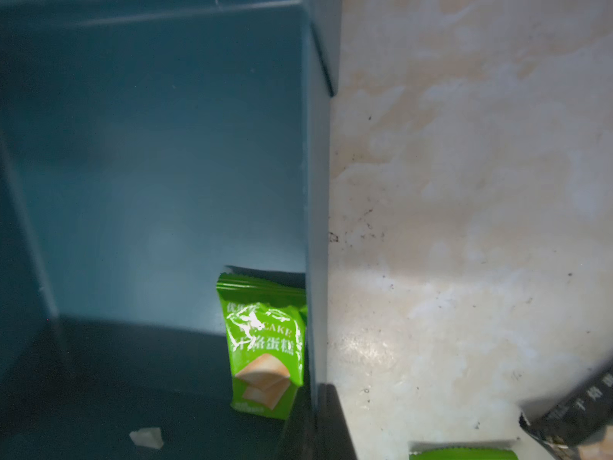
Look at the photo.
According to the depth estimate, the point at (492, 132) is 0.103 metres from the camera.
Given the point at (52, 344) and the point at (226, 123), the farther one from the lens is the point at (52, 344).
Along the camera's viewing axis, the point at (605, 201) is 0.098 metres out.
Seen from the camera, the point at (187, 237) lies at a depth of 0.136 metres.
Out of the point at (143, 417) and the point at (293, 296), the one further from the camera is the point at (143, 417).
